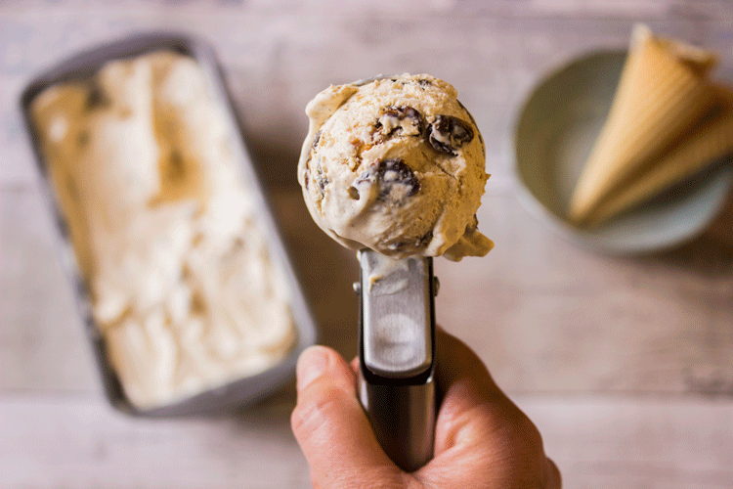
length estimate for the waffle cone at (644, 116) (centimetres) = 12.3
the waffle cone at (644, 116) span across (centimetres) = 4.5
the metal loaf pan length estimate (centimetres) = 22.3
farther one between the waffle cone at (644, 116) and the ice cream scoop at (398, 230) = waffle cone
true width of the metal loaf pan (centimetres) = 12.4
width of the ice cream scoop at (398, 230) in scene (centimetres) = 5.2
